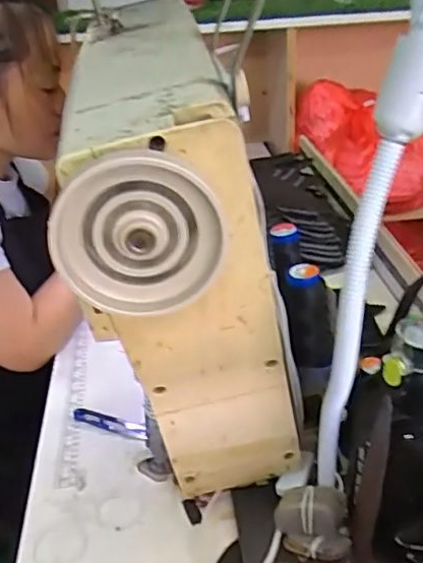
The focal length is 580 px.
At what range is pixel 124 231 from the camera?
38.1cm

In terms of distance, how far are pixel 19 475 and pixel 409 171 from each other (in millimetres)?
1233

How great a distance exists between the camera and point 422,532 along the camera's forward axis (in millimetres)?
523

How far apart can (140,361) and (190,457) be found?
14.6 centimetres

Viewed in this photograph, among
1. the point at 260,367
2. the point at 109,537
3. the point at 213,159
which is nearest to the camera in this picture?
the point at 213,159

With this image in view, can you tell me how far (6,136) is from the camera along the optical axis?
30.97 inches

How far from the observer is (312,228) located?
1067mm

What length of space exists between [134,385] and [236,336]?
34.3 cm

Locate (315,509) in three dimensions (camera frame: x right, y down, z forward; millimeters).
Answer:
(96, 211, 536)

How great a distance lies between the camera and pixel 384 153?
386 mm

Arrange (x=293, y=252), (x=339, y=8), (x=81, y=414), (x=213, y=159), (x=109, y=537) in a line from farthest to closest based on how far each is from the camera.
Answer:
1. (x=339, y=8)
2. (x=81, y=414)
3. (x=293, y=252)
4. (x=109, y=537)
5. (x=213, y=159)

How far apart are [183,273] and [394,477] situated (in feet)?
0.906

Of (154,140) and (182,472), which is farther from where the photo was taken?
(182,472)

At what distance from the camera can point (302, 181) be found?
130.6 cm

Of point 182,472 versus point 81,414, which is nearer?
point 182,472

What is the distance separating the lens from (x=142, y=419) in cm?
75.2

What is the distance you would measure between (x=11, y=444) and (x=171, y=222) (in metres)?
0.609

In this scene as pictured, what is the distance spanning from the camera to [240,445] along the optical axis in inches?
22.82

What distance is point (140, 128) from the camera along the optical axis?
39.8 centimetres

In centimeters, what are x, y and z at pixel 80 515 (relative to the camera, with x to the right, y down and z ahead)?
(-13.7, 24.7, 61.3)

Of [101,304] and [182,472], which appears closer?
[101,304]

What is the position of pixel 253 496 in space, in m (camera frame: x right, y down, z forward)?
(0.045, 0.229, 0.618)

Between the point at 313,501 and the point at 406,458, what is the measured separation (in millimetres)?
97
